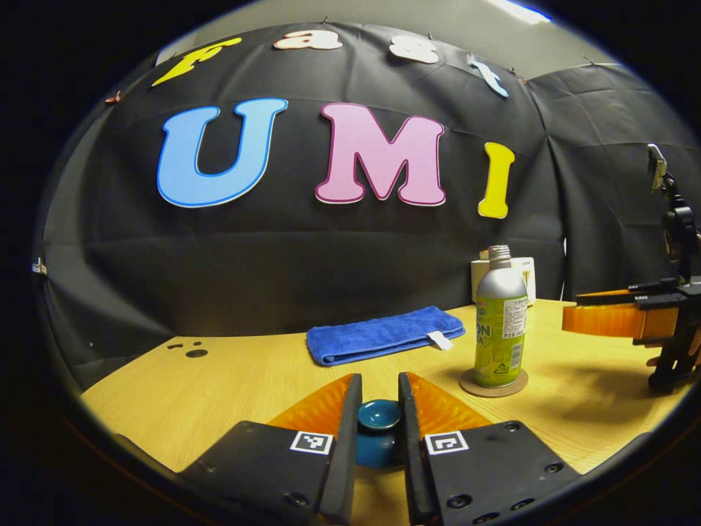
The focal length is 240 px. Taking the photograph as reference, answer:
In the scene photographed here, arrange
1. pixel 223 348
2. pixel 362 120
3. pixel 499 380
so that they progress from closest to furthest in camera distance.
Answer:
pixel 499 380, pixel 223 348, pixel 362 120

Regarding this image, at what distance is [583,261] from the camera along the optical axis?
0.611 meters

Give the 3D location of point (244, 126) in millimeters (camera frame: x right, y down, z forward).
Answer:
(-276, -372, 441)

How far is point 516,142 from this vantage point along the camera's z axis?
0.643 metres

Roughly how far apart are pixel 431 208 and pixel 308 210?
1.163 feet

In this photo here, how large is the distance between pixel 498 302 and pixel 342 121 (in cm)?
57.7

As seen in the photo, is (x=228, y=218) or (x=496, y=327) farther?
(x=228, y=218)

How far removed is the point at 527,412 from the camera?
0.143 m

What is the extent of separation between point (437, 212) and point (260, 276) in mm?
529

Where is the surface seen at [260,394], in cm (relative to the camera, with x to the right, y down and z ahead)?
(-14.0, 21.2, 27.6)

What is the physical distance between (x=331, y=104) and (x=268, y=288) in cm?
56.3

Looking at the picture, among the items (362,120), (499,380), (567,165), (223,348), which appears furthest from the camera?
(567,165)

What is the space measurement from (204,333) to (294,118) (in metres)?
0.665

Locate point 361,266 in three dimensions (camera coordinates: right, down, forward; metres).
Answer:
(0.027, 0.010, 0.618)

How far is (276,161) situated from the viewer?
19.39 inches

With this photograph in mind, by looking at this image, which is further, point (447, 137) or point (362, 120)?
point (447, 137)

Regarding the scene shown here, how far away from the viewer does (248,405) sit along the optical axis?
0.790ft

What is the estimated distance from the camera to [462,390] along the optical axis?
0.237 meters

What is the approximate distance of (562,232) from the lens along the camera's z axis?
0.701 meters

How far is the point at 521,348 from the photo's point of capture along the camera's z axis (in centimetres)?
20.3

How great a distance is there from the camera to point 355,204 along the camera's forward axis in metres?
0.581

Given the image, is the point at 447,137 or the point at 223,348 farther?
the point at 447,137

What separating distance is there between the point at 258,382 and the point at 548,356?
473mm
